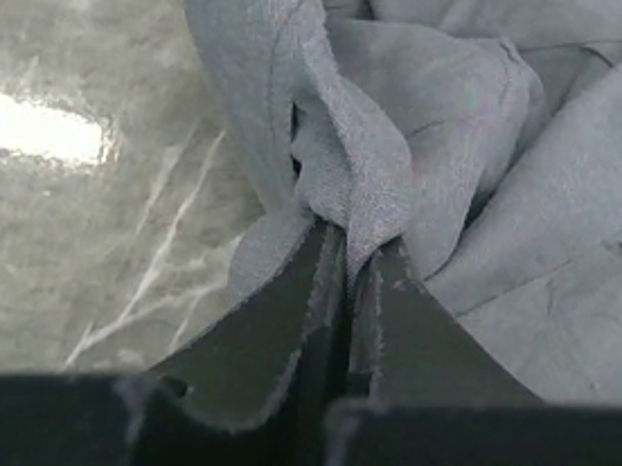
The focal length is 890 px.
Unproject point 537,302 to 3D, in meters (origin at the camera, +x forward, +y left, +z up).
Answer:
(0.351, -0.091, -0.028)

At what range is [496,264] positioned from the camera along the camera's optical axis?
339mm

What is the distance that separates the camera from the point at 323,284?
0.109m

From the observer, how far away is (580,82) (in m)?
0.350

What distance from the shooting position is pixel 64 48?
1.069 ft

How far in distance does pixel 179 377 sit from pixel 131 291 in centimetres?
25.5

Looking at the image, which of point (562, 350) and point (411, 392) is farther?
point (562, 350)

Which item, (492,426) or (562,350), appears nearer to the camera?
(492,426)

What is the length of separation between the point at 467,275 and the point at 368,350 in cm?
24.9

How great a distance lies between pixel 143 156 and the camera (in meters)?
0.332

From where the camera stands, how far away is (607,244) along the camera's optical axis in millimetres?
353

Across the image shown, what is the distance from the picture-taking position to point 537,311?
351 millimetres

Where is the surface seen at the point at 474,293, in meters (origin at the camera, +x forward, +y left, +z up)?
(0.342, -0.063, -0.023)

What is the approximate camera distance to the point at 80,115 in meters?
0.327

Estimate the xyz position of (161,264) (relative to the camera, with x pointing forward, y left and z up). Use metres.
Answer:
(0.334, 0.054, -0.011)

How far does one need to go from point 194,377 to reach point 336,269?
0.128ft

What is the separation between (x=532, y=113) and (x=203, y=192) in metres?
0.133

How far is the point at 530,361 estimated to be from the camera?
1.145 feet

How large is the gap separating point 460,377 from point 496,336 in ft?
0.895

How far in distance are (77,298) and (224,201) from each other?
6.2 cm
